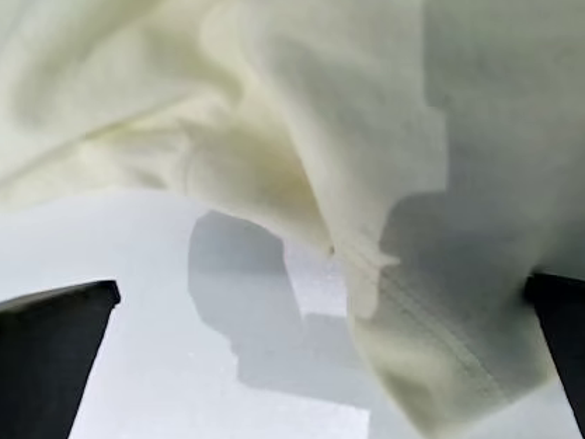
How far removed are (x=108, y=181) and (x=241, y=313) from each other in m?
0.051

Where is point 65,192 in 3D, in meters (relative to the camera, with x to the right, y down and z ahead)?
(-0.066, -0.007, 0.139)

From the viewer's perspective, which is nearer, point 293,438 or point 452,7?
point 452,7

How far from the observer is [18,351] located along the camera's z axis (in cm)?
7.5

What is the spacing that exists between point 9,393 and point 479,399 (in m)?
0.089

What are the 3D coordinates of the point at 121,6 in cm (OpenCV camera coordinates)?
(-4.0, -5.0, 11.8)

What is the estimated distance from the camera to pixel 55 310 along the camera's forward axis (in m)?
0.087

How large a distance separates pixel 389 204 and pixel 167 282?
0.083 meters

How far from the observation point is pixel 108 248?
0.150 metres

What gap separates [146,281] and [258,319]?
41 mm

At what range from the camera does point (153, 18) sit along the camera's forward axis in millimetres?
118

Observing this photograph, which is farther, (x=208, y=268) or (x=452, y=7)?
(x=208, y=268)

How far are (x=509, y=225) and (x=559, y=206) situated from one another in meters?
0.010

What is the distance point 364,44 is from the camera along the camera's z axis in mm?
88

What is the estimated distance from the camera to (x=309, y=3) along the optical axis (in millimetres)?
91

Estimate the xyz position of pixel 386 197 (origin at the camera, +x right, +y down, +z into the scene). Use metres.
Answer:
(0.020, -0.005, 0.091)

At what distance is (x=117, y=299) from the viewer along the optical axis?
102 mm

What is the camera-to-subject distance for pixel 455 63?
83 mm

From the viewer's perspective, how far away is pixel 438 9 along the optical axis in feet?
0.272

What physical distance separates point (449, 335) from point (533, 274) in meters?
0.023

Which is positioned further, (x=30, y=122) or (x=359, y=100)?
(x=30, y=122)
